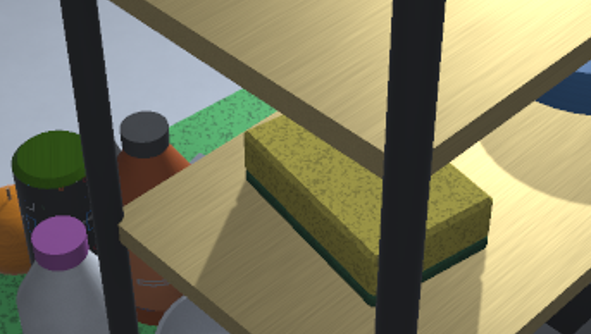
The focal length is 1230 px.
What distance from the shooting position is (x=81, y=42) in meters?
0.452

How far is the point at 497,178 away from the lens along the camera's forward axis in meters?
0.539

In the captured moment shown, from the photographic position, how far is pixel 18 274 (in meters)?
0.851

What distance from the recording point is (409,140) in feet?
1.096

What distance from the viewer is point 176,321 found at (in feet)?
2.650

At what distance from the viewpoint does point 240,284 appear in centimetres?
49.3

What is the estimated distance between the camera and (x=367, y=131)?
1.184ft

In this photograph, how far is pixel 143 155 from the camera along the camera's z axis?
0.750 meters
